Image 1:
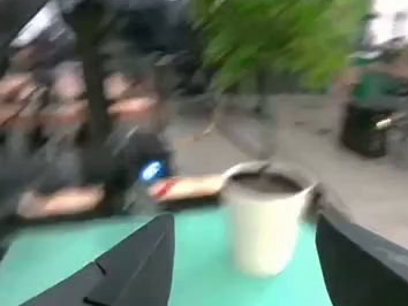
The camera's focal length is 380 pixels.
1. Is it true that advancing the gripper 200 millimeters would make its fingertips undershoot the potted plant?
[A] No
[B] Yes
B
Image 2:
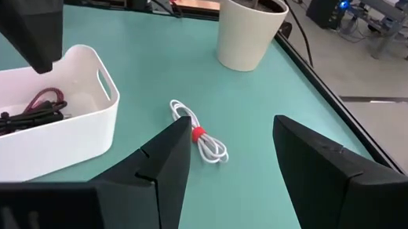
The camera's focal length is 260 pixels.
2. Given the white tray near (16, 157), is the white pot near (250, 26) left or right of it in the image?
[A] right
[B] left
A
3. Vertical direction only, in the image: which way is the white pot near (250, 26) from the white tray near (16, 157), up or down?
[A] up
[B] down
A
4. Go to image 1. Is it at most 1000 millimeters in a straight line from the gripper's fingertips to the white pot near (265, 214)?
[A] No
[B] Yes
B
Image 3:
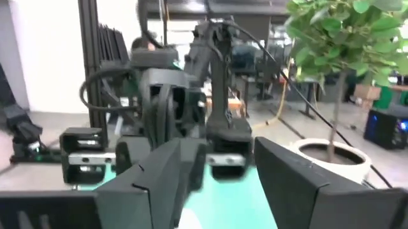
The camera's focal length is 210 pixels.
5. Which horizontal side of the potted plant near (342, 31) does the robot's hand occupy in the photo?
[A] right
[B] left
B
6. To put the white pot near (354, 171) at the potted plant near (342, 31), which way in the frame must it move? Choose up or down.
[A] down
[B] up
B
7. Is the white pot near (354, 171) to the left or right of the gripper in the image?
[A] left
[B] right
B
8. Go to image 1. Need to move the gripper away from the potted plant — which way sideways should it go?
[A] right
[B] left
B
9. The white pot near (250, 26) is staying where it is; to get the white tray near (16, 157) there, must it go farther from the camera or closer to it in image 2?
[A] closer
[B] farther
B
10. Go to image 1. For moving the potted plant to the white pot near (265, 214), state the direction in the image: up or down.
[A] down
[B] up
A
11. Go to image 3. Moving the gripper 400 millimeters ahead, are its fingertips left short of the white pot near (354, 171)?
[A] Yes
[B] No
B
